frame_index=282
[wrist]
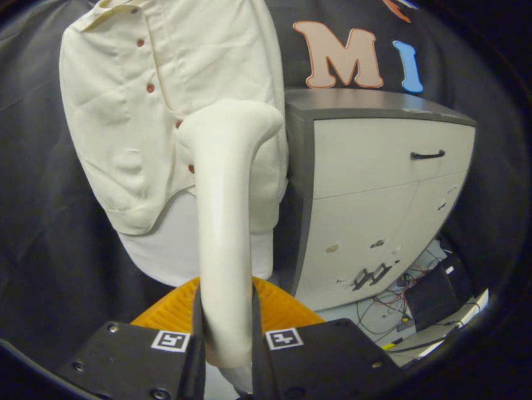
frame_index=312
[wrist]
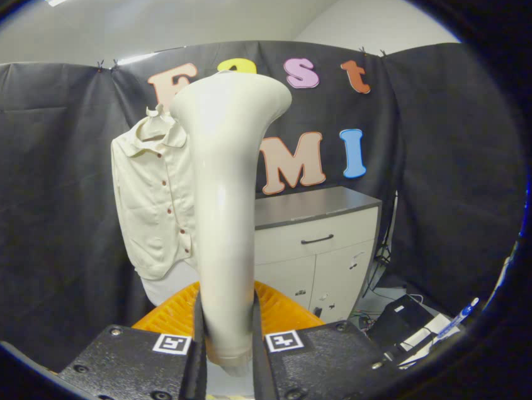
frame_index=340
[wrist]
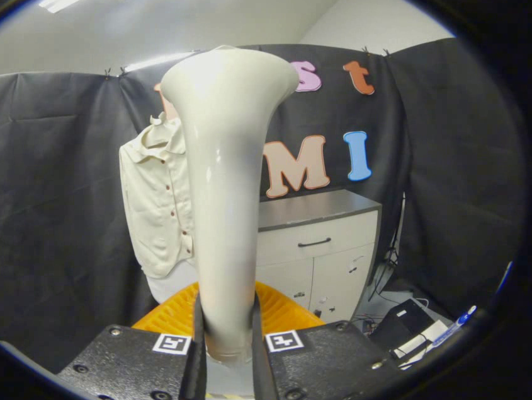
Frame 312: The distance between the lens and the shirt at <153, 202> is 60.2 cm.
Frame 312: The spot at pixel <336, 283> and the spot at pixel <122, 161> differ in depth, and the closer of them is the spot at pixel <122, 161>.
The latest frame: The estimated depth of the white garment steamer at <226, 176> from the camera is 8.8 cm.
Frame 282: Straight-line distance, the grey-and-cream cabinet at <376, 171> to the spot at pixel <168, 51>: 38.9 cm.
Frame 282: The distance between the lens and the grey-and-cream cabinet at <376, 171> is 30.7 cm.
